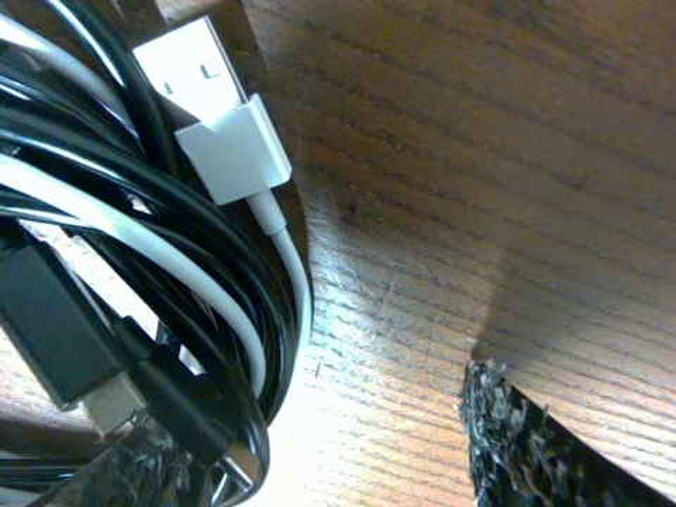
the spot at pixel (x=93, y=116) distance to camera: 6.4 centimetres
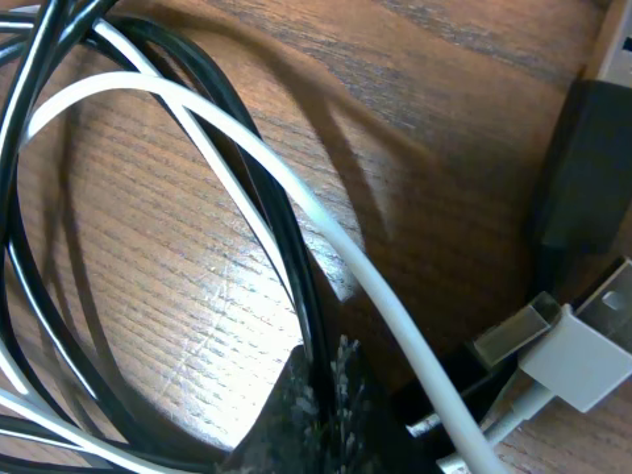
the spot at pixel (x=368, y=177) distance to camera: 8.8 centimetres
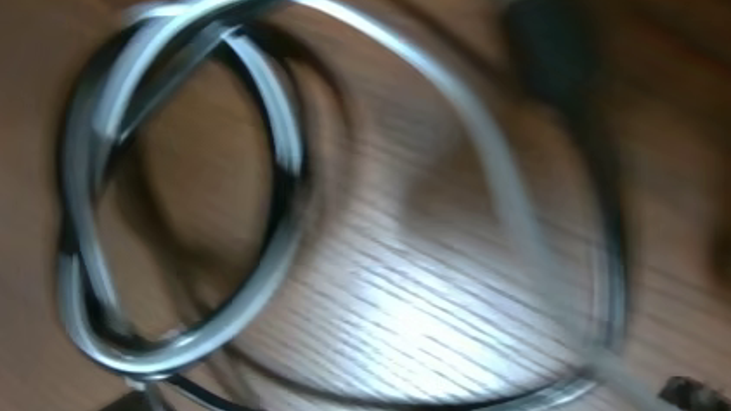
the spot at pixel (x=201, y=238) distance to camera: 16.5 centimetres
